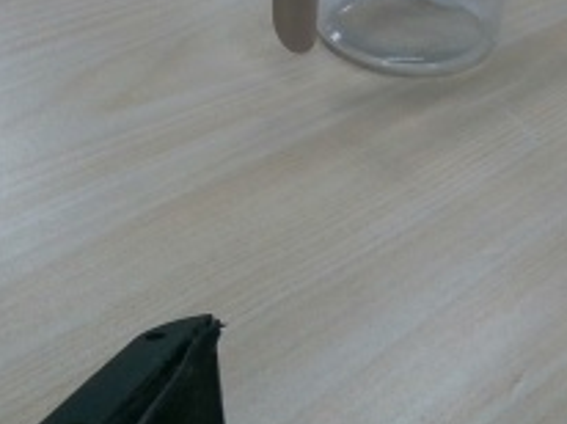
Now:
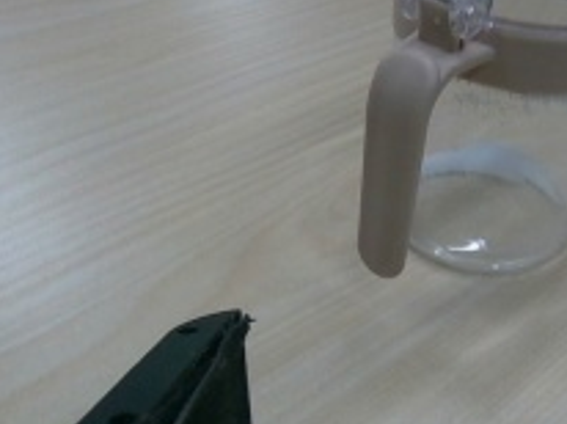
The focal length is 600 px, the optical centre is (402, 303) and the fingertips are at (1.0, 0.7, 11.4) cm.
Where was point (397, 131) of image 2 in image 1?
out of view
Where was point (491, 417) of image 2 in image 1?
[396, 181]
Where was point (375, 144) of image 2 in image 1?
out of view
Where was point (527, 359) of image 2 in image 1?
[437, 140]
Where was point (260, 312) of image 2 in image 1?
[180, 97]
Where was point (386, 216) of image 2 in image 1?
out of view
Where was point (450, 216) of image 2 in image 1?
[375, 27]
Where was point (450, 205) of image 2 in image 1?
[377, 18]
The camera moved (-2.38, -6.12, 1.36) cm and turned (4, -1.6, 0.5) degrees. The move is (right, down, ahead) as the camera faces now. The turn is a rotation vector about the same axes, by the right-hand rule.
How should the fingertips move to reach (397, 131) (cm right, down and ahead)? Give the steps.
Same point in image 1: out of view, so can't triangulate
Estimated depth ≈ 15.6 cm
Right of the camera = (x − centre x) × depth / focal length = (397 − 402) × 15.6 / 600 = -0.1 cm
Down from the camera = (y − centre y) × depth / focal length = (131 − 303) × 15.6 / 600 = -4.5 cm
From the fingertips = (right, down, depth) − fingertips = (-0.1, -4.5, 15.6) − (1.0, 0.7, 11.4) = (-1.1, -5.2, 4.2) cm
Between the fingers? no
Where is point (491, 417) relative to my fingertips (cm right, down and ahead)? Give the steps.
Same point in image 1: (396, 181)
Lens distortion: small
Without the rotation = (396, 181) rotated by (-4, 1.6, -0.5) degrees = (412, 224)
Parallax in y = 224 − 417 = -193 px
Pixels from centre = 224 − 303 = -79 px
Depth = (focal length × move down − pixels from centre × move ahead) / parallax = (600 × (-6.12) − (-79) × 1.36) / (-193) = (-3672 − (-107.44)) / (-193) = -3564.56 / (-193) = 18.5 cm
Right of the camera = (x − centre x) × depth / focal length = (491 − 402) × 18.5 / 600 = 2.7 cm
Down from the camera = (y − centre y) × depth / focal length = (417 − 303) × 18.5 / 600 = 3.5 cm
From the fingertips = (right, down, depth) − fingertips = (2.7, 3.5, 18.5) − (1.0, 0.7, 11.4) = (1.7, 2.8, 7.1) cm
Between the fingers? no
